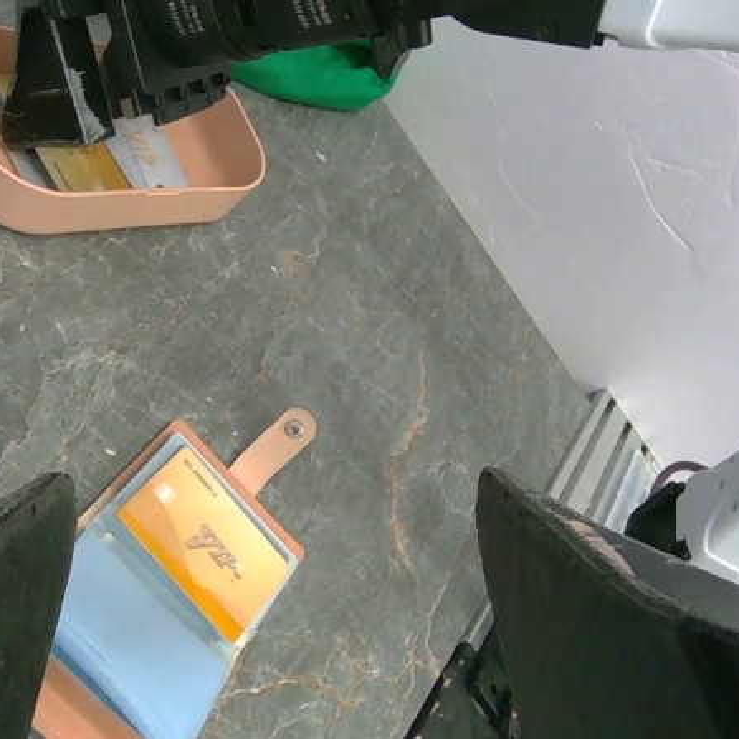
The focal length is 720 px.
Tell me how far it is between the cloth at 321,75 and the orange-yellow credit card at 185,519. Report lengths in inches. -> approximately 15.8 inches
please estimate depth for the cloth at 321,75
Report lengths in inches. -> approximately 22.7 inches
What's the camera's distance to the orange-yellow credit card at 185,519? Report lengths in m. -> approximately 0.348 meters
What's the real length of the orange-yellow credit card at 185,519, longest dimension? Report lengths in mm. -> approximately 86 millimeters
